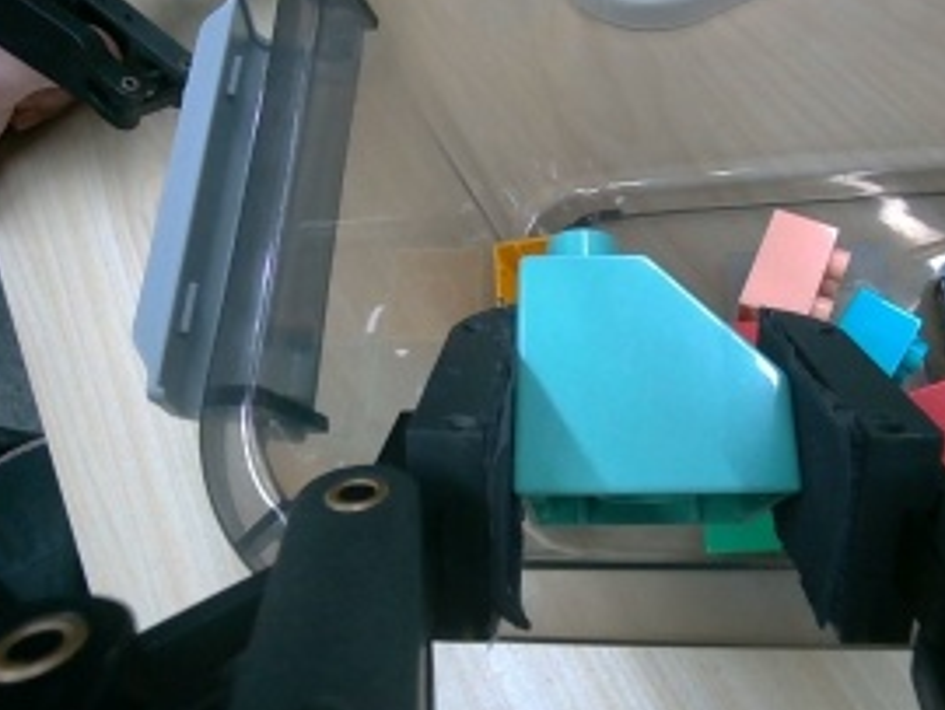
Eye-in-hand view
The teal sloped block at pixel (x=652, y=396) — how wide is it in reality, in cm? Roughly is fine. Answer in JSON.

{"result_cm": 3}

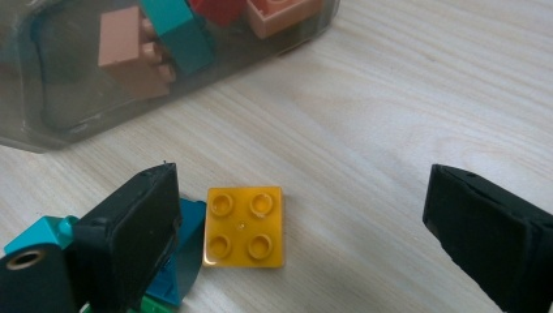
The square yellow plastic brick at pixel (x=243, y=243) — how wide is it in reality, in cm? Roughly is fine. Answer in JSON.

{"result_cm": 3}

